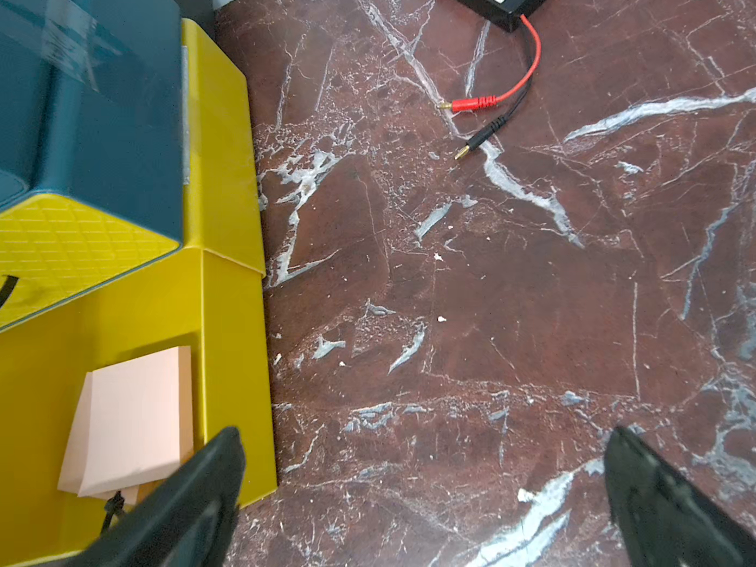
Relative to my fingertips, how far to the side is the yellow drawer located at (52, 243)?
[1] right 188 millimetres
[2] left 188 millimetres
2
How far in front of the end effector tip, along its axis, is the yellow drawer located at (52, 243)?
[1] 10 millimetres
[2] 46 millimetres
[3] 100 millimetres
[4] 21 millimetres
3
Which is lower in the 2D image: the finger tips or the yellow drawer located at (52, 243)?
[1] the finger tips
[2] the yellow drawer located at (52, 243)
1
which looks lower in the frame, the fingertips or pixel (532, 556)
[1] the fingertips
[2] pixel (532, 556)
2
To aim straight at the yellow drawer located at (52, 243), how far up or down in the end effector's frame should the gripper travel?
Up 3 millimetres
